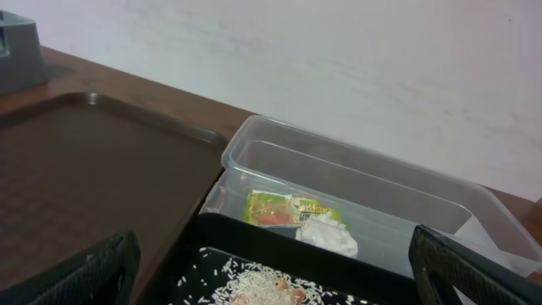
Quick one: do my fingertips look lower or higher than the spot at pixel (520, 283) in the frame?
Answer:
Higher
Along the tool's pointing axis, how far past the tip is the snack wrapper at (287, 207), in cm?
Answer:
Approximately 16.6 centimeters
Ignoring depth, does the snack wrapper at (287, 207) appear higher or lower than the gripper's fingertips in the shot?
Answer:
Higher
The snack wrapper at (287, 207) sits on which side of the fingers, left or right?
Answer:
Right
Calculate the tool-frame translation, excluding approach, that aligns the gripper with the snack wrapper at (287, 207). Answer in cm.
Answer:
1.9 centimeters to the right / 10.2 centimeters down
